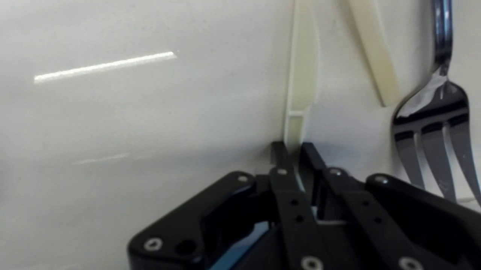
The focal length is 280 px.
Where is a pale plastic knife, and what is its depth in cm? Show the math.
Location: (302, 75)
Opposite edges: (288, 74), (317, 76)
Apparent span = sqrt((317 - 288)**2 + (76 - 74)**2) = 29 px
Real span ~ 1.7 cm
Distance from the camera = focal length * real span / apparent span = 280 * 1.7 / 29 = 16.4 cm
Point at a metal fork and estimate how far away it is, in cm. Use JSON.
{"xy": [432, 113], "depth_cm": 16.2}
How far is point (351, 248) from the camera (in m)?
0.09
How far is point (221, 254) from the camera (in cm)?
10.8
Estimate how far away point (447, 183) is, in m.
0.18
